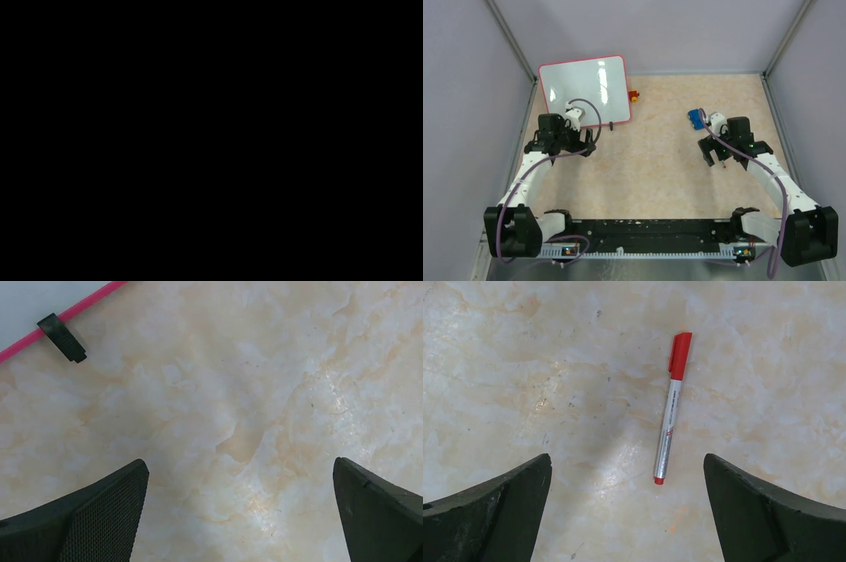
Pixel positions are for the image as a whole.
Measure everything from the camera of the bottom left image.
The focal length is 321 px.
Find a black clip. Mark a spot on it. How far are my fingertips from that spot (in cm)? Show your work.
Where the fingertips would meet: pixel (240, 466), depth ≈ 14.9 cm
Black clip: pixel (63, 338), depth ≈ 21.3 cm
Ahead = object depth - fingertip depth = 21.3 - 14.9 = 6.4 cm
Right of the fingertips ≈ -11.9 cm
Down from the fingertips ≈ -7.8 cm
Distance = √(ahead² + right² + down²) = √(6.4² + (-11.9)² + (-7.8)²) = 15.6 cm
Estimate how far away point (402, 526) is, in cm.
8.7
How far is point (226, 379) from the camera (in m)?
0.262
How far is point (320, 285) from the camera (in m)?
0.269
